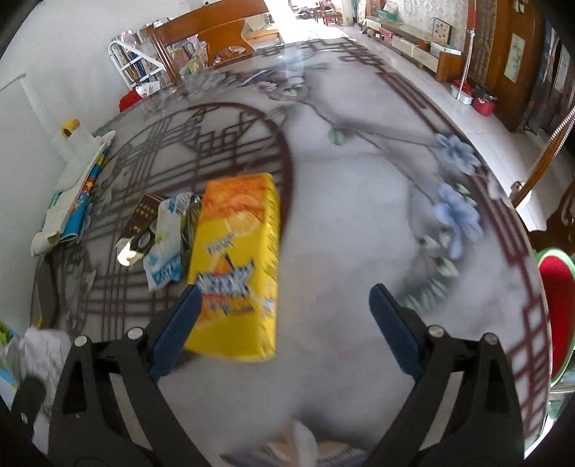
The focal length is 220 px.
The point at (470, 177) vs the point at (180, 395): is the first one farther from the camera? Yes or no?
yes

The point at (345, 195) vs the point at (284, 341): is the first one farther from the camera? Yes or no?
yes

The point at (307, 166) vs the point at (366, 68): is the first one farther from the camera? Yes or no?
no

